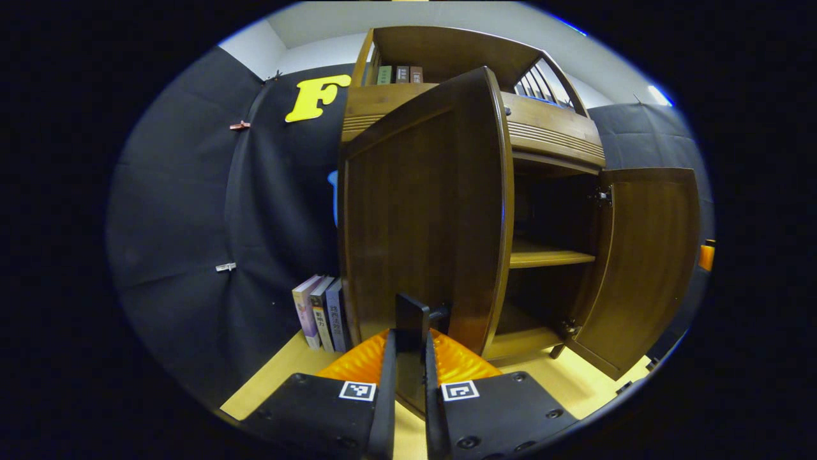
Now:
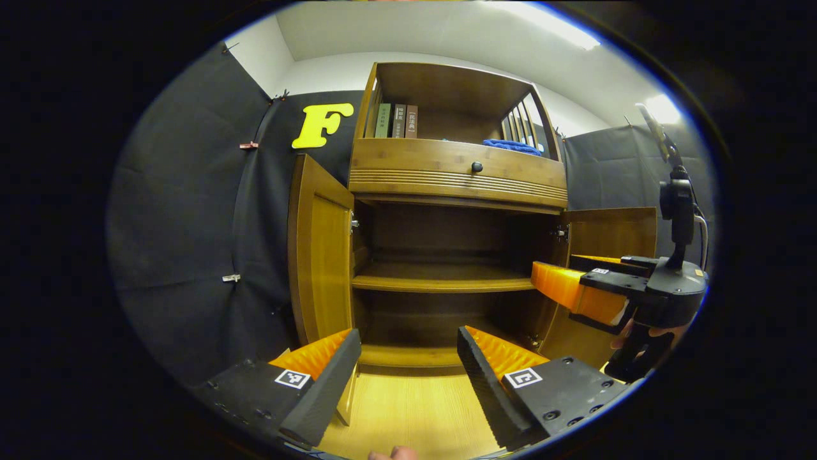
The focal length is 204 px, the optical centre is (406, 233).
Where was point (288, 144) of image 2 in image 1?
[281, 119]
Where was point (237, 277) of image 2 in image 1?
[232, 266]
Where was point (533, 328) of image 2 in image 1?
[570, 312]
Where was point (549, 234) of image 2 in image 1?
[588, 198]
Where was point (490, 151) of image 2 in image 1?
[515, 98]
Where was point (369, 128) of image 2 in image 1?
[367, 83]
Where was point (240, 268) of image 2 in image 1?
[236, 255]
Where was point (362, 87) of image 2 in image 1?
[357, 59]
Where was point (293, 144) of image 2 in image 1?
[287, 118]
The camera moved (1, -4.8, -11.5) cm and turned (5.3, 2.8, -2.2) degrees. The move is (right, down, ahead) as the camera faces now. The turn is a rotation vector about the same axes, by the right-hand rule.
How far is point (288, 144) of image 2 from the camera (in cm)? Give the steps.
Same point in image 1: (281, 119)
Lens distortion: too large to triangulate
Depth ≈ 80.9 cm
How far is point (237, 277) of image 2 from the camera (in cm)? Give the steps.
Same point in image 1: (232, 266)
Lens distortion: too large to triangulate
Depth ≈ 70.7 cm
